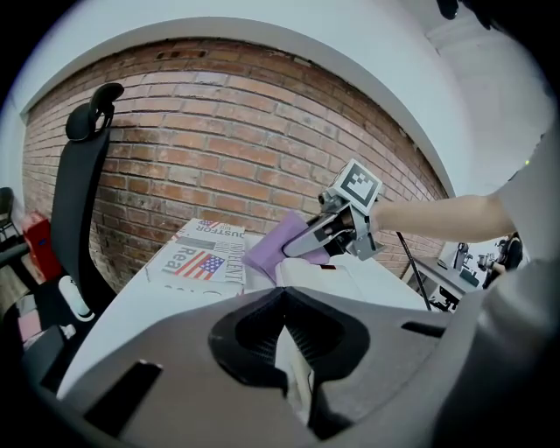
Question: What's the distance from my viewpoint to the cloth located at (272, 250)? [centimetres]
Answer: That's 20.9 centimetres.

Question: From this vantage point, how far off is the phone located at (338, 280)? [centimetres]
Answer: 22.9 centimetres.

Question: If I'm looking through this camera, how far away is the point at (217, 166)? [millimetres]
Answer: It's about 385 millimetres away.

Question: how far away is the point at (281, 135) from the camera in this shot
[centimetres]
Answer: The camera is 39.6 centimetres from the point at (281, 135).

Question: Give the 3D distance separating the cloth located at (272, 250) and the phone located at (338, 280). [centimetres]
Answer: It's about 14.0 centimetres.

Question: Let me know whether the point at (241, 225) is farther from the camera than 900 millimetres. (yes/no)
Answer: No

